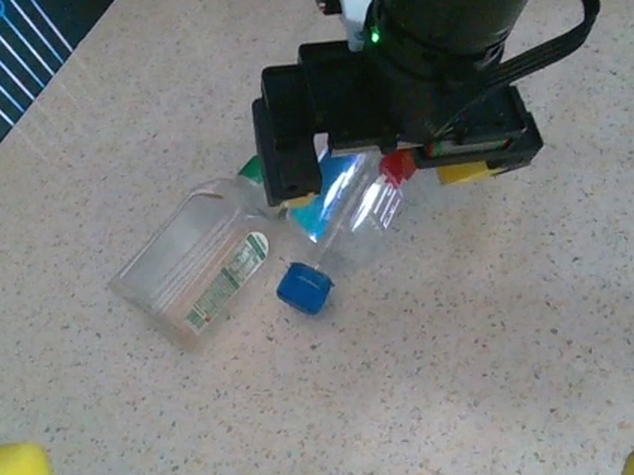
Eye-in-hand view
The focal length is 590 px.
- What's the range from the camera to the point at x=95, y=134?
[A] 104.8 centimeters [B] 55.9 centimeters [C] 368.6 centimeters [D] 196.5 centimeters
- [B] 55.9 centimeters
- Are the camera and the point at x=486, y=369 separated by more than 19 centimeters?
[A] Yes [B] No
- [A] Yes
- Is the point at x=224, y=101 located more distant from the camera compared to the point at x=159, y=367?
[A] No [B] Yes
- [B] Yes
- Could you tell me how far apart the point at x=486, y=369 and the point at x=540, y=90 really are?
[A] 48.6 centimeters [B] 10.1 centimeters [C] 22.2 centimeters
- [C] 22.2 centimeters
